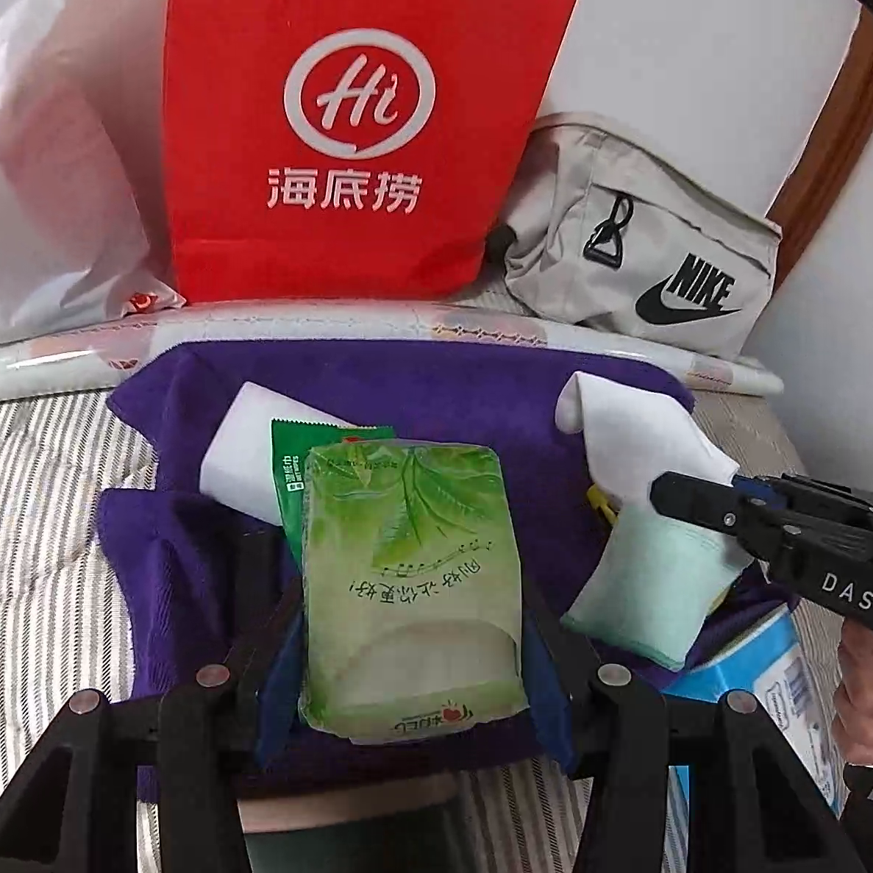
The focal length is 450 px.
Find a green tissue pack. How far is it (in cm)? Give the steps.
Location: (412, 595)
Endpoints: (304, 591), (521, 580)
Span in the image = √((521 − 304)² + (591 − 580)²) = 217 px
Actual span ≈ 5.4 cm
Distance from the camera = focal length × actual span ÷ span in the image = 450 × 5.4 ÷ 217 = 11.2 cm
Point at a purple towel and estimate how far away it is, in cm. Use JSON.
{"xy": [418, 404], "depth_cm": 26.0}
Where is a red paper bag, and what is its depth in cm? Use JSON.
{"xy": [359, 132], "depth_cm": 20.5}
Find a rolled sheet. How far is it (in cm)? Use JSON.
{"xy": [308, 329], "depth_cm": 23.7}
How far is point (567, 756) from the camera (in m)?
0.064
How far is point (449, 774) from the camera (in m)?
0.116
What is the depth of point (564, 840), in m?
0.153
